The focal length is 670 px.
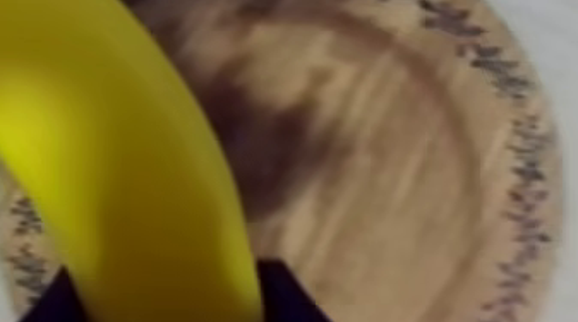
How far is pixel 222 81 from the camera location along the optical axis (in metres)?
0.348

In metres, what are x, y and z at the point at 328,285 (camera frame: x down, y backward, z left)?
(0.066, -0.353, -0.022)

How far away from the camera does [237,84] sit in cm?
34.9

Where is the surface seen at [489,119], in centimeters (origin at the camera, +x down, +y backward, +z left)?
(-2.2, -34.6, -10.8)

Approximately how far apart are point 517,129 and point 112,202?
0.291 meters

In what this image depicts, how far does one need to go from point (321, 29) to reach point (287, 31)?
0.060ft

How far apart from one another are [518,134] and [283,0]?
0.475 feet

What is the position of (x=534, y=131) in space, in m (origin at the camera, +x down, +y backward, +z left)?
(-0.015, -0.344, -0.133)

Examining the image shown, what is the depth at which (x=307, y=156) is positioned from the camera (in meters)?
0.351

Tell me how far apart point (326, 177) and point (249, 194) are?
42 millimetres

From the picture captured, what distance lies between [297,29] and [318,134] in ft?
0.184

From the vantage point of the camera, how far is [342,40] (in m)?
0.348

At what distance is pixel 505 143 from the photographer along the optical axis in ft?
1.134

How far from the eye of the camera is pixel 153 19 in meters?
0.342

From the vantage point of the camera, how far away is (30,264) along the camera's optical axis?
1.118 feet

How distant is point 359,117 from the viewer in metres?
0.351

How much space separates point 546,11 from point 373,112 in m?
0.119

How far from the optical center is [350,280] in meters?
0.353
